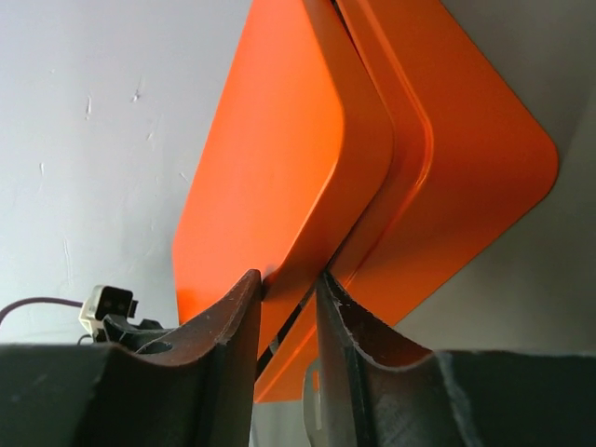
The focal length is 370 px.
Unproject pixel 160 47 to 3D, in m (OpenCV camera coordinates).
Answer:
(-0.173, -0.225, 0.455)

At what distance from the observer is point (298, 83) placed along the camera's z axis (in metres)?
0.135

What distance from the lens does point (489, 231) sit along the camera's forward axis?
135 mm

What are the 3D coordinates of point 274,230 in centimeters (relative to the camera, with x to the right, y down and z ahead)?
(-0.9, 0.1, 14.0)

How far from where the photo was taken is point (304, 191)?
0.119 metres

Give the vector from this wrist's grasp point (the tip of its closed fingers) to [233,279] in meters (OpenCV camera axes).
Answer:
(-0.029, 0.007, 0.035)

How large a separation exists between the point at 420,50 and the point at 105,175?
478mm

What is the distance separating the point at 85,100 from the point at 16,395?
0.523 m

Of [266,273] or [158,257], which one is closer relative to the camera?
[266,273]

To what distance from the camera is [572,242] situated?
0.112m

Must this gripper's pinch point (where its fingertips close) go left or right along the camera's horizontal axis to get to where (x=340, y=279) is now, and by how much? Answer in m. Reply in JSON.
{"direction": "right", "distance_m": 0.021}

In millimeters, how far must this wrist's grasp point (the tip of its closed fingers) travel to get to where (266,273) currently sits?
11

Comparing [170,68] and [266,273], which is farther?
[170,68]

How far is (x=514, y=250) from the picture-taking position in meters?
0.133

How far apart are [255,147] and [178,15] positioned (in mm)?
372

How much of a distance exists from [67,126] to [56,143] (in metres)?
0.028

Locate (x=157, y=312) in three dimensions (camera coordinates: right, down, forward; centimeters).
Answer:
(-23.0, 14.1, 59.8)

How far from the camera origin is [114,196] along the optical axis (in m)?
0.512

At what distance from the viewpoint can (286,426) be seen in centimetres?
41.3

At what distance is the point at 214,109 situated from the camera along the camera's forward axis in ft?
1.628

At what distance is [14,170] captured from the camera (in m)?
0.470

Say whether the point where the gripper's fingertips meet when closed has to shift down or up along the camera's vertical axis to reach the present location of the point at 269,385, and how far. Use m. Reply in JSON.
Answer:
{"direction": "down", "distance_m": 0.097}

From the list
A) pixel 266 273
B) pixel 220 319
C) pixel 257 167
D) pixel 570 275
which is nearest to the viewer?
pixel 220 319

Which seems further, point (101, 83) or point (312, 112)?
point (101, 83)

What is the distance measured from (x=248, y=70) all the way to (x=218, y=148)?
6.6cm

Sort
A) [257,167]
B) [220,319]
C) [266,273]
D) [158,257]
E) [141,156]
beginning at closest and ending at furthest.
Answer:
[220,319] < [266,273] < [257,167] < [141,156] < [158,257]

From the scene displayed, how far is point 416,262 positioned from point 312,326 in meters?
0.071
